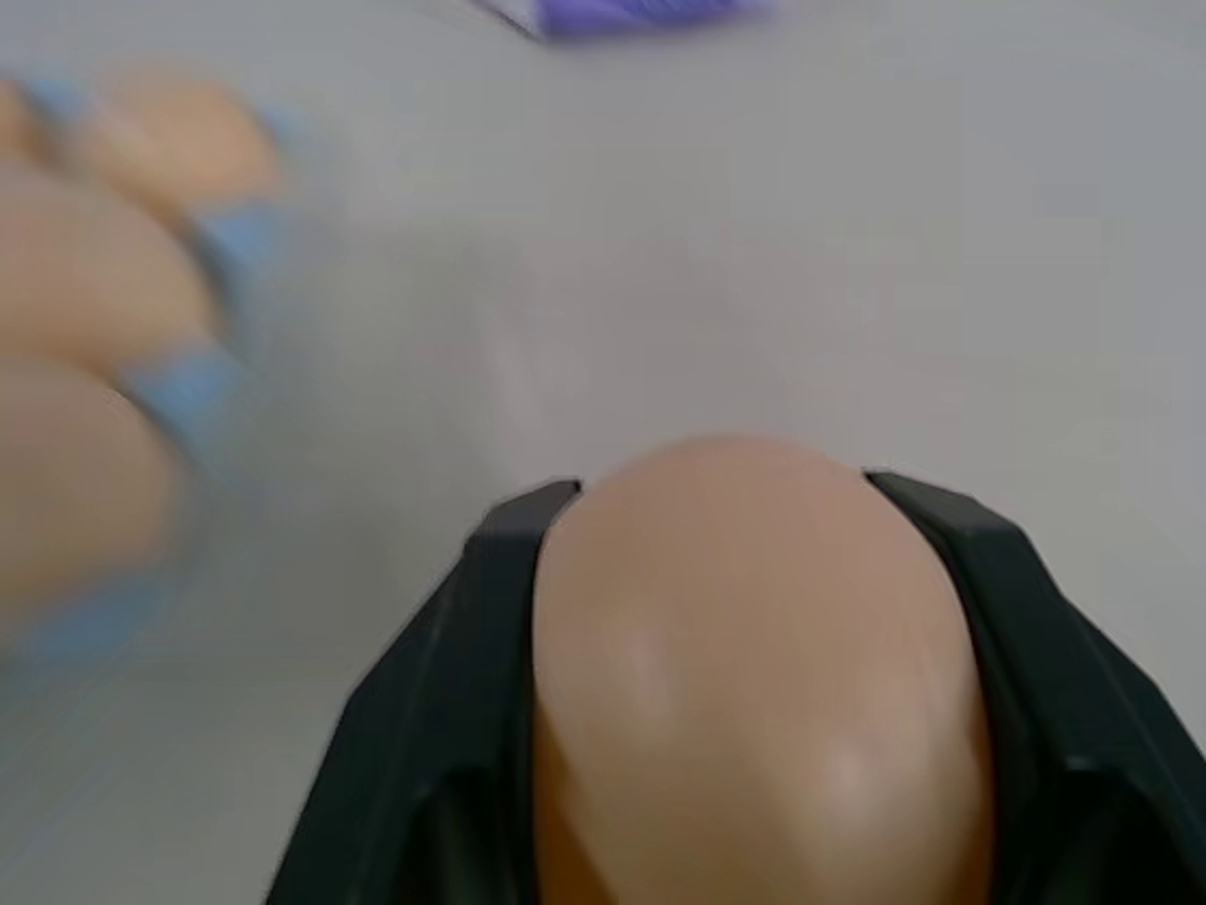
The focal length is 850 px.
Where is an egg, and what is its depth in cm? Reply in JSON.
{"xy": [766, 768], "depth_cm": 5.7}
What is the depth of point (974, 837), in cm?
6.1
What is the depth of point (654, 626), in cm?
6.2
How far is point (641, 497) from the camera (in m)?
0.073
